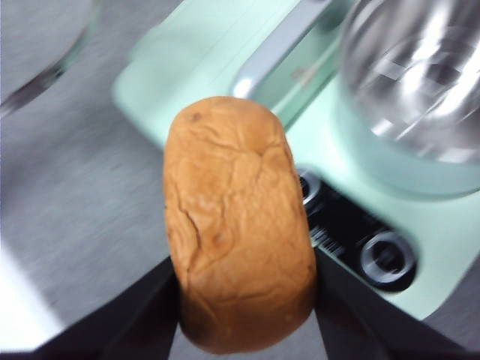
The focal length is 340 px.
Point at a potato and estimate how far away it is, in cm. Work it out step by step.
Position in the image: (236, 220)
Opposite edges: (167, 234), (305, 213)
Apparent size = sqrt((305 - 167)^2 + (234 - 213)^2) = 140 px
Real size ≈ 4.4 cm
Distance from the camera = focal length * real size / apparent size = 340 * 4.4 / 140 = 10.7 cm
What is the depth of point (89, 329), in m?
0.07
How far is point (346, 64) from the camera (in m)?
0.23
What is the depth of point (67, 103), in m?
0.46
